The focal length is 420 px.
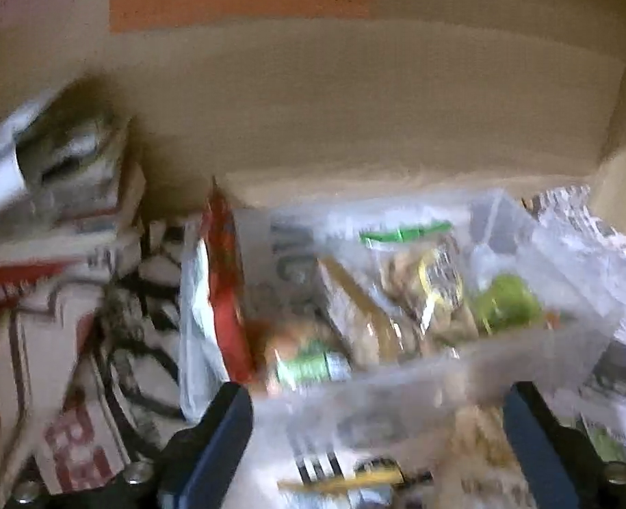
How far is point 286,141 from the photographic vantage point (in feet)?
1.177

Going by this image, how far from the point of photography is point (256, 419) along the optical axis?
18.0 centimetres

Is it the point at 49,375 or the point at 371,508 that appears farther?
the point at 49,375

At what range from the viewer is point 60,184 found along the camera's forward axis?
0.221 m

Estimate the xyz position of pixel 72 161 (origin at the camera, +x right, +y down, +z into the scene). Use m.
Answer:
(-0.152, -0.059, 0.228)

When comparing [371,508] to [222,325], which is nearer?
[371,508]

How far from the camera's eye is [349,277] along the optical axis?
27.9cm

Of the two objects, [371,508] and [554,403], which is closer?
[371,508]

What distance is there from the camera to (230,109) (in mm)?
330

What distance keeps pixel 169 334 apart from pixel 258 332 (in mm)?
94

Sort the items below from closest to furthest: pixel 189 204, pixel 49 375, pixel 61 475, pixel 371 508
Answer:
pixel 371 508 → pixel 61 475 → pixel 49 375 → pixel 189 204

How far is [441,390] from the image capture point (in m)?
0.206

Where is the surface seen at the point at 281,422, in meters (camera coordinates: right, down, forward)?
(-0.017, 0.079, 0.189)

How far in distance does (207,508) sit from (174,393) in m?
0.198

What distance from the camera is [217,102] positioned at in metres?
0.324

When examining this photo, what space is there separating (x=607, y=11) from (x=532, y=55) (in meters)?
0.118

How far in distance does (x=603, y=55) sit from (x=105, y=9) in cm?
48.6

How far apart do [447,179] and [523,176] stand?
102mm

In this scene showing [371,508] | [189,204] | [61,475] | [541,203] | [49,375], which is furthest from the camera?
[541,203]

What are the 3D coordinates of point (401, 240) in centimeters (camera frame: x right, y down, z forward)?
(6.1, -1.0, 28.3)

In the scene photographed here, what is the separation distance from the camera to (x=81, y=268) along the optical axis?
9.40 inches

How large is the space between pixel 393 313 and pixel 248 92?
21.4 cm

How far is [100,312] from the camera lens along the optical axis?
0.270 m
